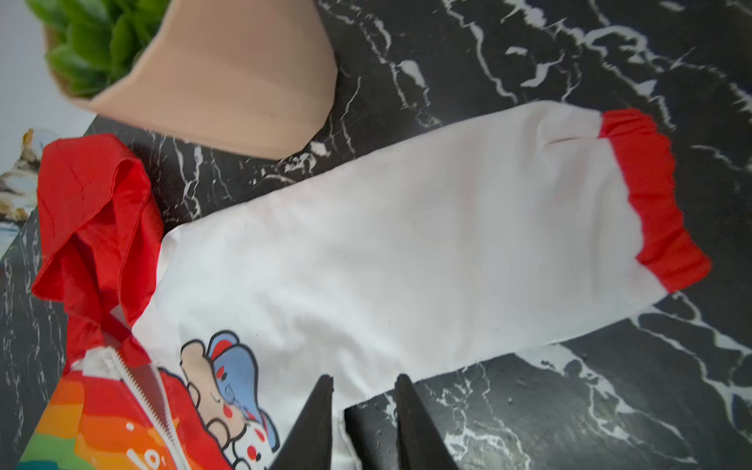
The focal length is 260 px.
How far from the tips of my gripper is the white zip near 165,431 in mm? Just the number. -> 277
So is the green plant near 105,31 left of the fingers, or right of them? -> left
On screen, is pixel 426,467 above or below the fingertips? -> below
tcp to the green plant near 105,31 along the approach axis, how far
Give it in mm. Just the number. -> 87
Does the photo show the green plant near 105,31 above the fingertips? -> yes
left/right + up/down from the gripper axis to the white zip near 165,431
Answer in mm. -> 193 left, 180 down
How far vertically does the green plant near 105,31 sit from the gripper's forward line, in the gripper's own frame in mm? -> 114 up
